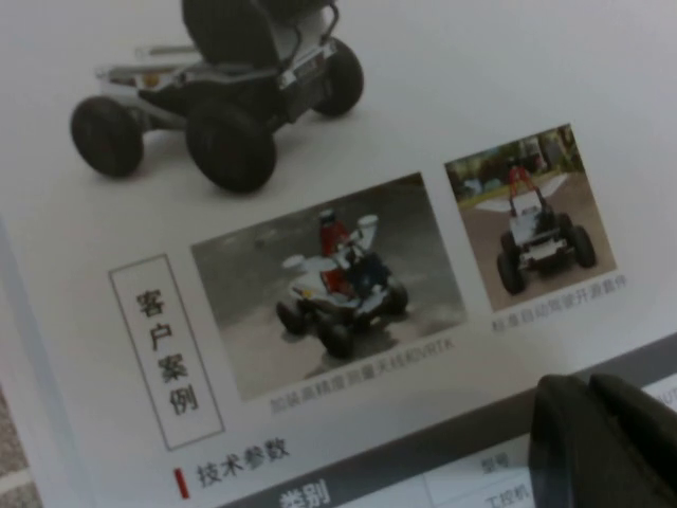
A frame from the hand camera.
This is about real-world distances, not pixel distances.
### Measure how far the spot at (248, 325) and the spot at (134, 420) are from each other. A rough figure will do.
~3 centimetres

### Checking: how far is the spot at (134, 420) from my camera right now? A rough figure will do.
~13 centimetres

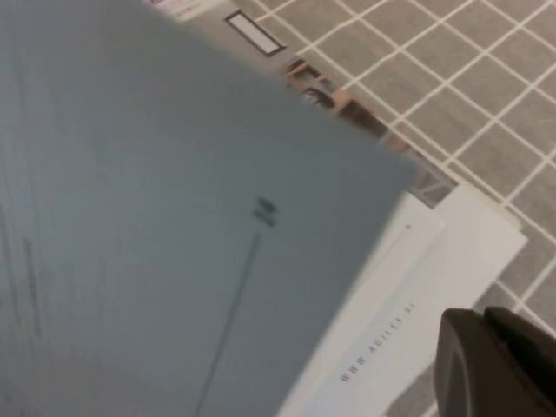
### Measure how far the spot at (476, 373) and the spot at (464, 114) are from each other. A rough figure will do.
~33 centimetres

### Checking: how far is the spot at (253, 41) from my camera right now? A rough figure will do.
~40 centimetres

